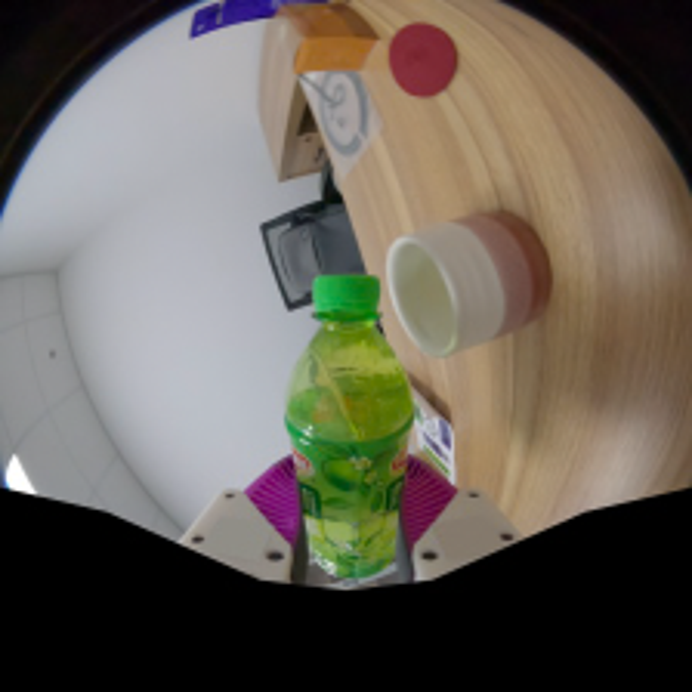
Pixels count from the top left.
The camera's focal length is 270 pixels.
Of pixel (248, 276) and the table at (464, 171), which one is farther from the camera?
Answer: pixel (248, 276)
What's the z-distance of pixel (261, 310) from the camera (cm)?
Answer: about 146.5 cm
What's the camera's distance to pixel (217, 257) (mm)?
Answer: about 1322 mm
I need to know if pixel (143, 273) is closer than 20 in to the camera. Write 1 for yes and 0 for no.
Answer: 0
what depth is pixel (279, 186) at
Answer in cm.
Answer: about 129.0 cm
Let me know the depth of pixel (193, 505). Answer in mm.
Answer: about 1698 mm
